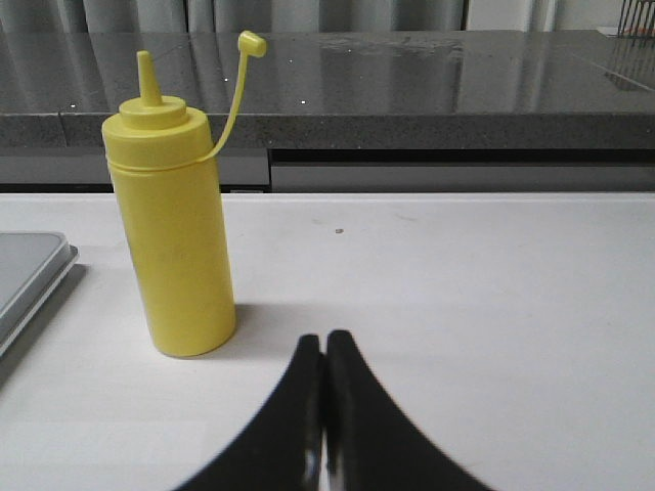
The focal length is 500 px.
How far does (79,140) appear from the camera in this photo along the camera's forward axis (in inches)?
22.26

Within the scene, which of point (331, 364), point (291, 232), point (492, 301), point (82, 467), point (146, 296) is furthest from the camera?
point (291, 232)

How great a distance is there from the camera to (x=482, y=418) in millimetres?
309

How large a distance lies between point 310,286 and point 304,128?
0.656 ft

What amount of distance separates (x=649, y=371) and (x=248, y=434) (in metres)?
0.357

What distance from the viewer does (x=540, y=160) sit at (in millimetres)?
587

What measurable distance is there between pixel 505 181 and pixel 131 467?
0.483 meters

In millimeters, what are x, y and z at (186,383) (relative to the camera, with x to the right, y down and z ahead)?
(-92, 100, 338)

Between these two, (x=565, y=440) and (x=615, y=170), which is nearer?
(x=565, y=440)

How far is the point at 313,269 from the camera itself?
1.496 ft

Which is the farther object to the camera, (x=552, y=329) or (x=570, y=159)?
(x=570, y=159)

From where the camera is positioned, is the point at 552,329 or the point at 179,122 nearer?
the point at 179,122

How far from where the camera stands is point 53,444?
298 mm

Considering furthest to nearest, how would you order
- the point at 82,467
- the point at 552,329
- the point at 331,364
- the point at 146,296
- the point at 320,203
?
the point at 320,203 → the point at 552,329 → the point at 146,296 → the point at 82,467 → the point at 331,364

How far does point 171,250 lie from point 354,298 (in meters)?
0.166

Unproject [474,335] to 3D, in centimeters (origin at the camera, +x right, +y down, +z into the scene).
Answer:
(11.1, 7.5, 37.5)

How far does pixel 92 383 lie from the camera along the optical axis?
0.339m

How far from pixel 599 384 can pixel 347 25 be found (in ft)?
3.261

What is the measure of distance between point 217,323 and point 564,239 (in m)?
0.343

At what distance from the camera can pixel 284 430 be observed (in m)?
0.075

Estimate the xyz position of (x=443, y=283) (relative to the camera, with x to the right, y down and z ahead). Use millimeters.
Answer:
(102, 43, 433)

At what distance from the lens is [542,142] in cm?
54.9

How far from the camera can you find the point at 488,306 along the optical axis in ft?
1.329
